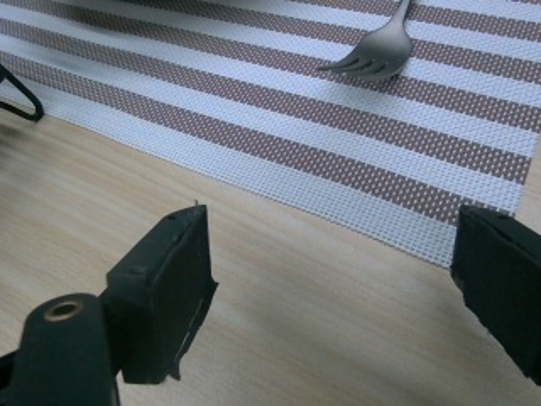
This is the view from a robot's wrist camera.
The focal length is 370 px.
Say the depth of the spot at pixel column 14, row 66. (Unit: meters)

0.214

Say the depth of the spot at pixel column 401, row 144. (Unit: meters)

0.133

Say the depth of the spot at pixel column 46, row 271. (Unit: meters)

0.145

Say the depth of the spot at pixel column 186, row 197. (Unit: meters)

0.146

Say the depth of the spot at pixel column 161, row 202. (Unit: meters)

0.147

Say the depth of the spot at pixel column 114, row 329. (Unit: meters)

0.063

